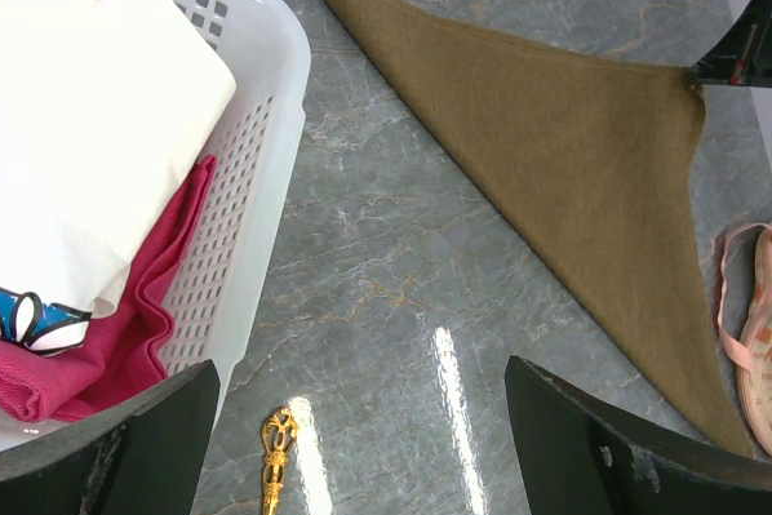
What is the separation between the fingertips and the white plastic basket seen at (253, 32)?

229 mm away.

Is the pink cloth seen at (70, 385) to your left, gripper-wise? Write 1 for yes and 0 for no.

1

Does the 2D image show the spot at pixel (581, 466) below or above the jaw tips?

The spot at pixel (581, 466) appears below the jaw tips in the 2D image.

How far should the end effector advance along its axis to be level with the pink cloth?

Approx. 41 mm.

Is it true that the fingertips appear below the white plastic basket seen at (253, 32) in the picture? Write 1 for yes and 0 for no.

1.

